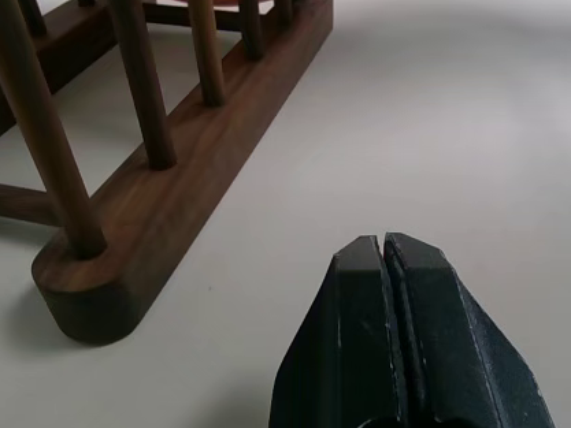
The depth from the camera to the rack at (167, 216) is 14.5 centimetres.
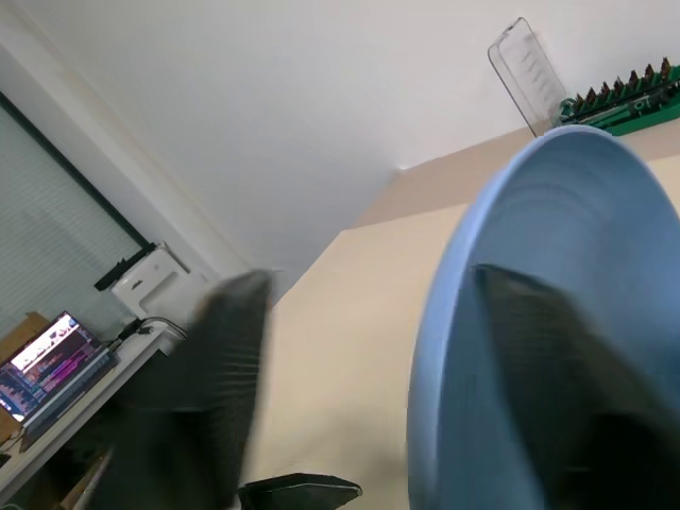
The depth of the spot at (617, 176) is 16.0 centimetres.
